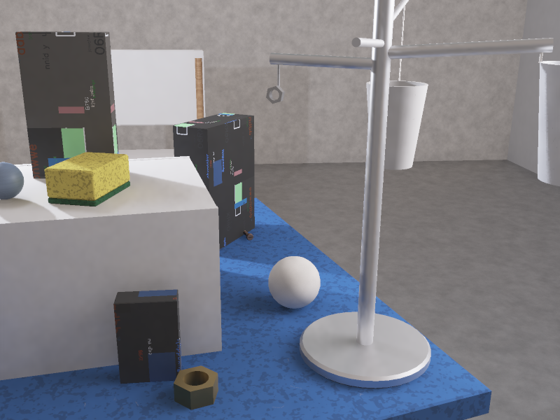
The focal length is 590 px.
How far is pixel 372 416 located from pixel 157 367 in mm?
218

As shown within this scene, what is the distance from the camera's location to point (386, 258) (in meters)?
2.509

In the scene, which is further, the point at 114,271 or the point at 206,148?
the point at 206,148

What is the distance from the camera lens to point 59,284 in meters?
0.589

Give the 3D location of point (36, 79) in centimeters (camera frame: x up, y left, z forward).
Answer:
(15.1, 28.2, 68.3)

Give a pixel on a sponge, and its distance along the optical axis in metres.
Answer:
[87, 178], 0.603 metres

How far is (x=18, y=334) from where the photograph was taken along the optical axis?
59.3cm

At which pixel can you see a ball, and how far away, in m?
(294,282), 0.723 m

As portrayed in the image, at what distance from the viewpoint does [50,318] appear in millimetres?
597

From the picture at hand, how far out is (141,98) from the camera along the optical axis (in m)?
2.307

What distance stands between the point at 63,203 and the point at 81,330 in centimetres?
13.3

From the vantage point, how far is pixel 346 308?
0.760 metres

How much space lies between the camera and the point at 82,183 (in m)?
0.605

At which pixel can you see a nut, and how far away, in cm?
(196, 393), 55.6 cm

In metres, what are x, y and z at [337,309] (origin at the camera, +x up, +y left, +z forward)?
(-0.127, -0.073, 0.758)

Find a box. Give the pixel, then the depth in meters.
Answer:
[66,95], 0.692 meters

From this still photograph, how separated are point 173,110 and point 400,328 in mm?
1823

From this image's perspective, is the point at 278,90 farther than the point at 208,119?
No

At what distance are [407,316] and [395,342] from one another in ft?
4.653

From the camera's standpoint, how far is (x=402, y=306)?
6.841 ft

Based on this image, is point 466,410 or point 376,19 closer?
point 376,19
